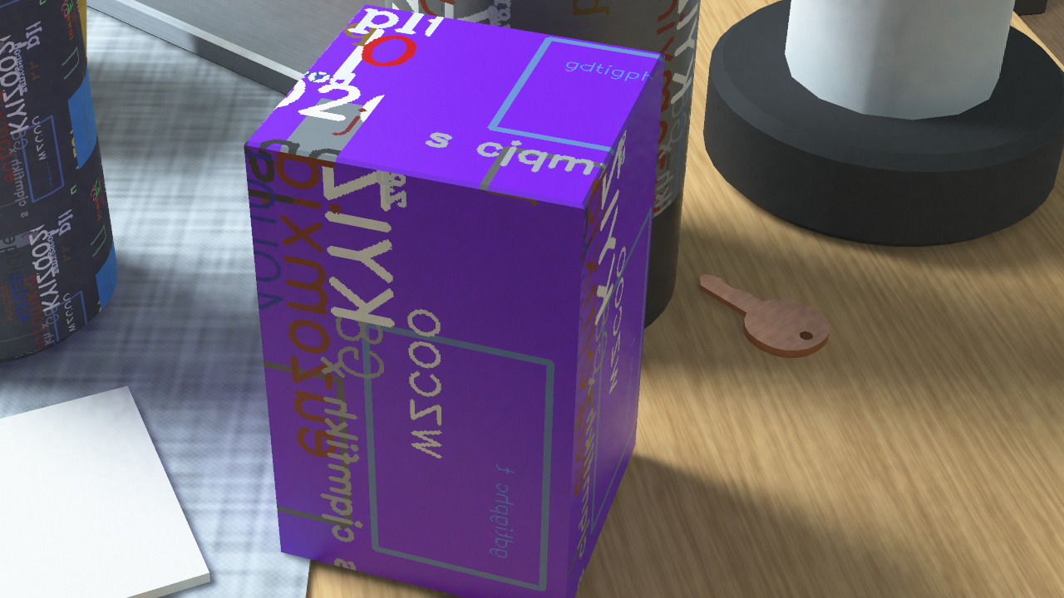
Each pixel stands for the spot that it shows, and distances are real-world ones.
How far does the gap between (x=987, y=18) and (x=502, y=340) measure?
0.243 meters

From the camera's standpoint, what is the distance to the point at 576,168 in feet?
1.170

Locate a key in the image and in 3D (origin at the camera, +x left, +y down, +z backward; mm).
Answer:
[773,321], at (-72, 7, -516)

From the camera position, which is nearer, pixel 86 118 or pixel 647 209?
pixel 647 209

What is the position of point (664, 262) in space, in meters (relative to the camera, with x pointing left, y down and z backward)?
(-0.039, -0.011, -0.510)

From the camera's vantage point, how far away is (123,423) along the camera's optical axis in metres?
0.469

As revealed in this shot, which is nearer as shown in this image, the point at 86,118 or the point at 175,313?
the point at 86,118

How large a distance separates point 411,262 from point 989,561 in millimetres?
177

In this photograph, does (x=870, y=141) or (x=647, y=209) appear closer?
(x=647, y=209)

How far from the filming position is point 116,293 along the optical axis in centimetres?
52.2

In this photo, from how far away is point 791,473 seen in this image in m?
0.466

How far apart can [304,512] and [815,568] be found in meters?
0.130

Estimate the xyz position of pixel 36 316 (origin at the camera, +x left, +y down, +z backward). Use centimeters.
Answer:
(13.9, 0.5, -48.4)

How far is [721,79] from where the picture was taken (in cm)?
57.3

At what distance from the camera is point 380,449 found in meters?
0.403

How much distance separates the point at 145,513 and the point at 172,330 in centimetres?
8.1

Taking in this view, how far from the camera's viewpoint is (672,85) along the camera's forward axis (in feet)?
1.545

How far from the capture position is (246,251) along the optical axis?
0.541 m
